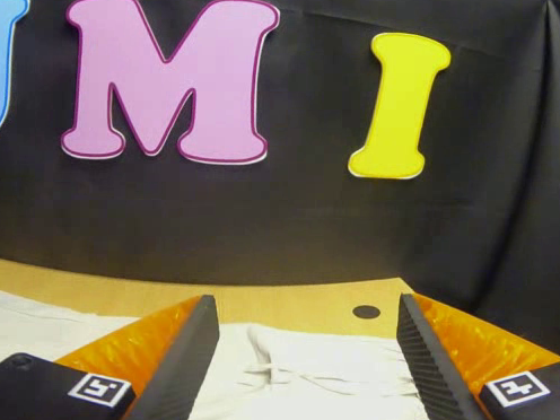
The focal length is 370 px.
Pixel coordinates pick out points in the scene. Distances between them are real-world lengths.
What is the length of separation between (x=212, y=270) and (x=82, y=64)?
0.457 m

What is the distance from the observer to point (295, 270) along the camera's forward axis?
70.8cm

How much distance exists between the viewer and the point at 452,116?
634mm

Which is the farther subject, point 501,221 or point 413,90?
point 501,221

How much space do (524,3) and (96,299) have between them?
3.722 ft

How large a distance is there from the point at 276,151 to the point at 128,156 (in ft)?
0.779

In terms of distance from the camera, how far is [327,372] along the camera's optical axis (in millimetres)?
490

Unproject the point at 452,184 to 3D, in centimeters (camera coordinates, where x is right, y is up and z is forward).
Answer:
(37.0, 5.1, 71.2)

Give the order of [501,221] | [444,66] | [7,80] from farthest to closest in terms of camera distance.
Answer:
[501,221], [444,66], [7,80]

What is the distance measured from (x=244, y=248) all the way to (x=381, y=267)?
0.312 meters

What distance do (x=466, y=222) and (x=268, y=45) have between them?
63.8 cm

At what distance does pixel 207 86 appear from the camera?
48.5 centimetres

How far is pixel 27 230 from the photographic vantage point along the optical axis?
54.8 cm

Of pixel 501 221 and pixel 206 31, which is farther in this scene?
pixel 501 221

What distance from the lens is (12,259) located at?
1.870 ft

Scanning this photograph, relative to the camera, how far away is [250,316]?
2.053 feet

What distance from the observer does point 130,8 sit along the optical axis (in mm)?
404

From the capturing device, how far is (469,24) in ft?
1.792

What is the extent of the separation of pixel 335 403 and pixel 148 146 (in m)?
0.499

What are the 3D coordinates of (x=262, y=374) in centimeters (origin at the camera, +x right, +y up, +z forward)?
(-3.0, -27.8, 48.3)

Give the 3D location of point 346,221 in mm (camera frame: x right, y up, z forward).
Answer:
(125, -28, 678)

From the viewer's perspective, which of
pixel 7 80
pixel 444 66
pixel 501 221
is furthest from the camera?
pixel 501 221
